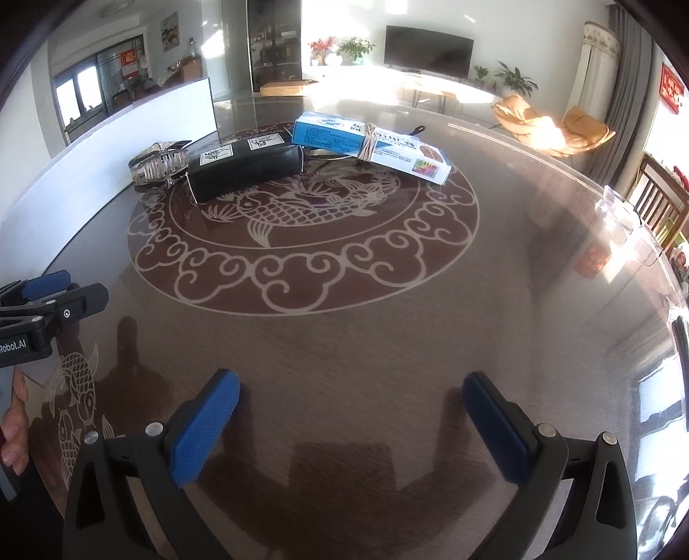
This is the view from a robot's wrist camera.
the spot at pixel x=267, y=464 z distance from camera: 0.09 m
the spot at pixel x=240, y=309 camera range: 0.13 m
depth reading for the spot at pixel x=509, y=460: 0.06 m
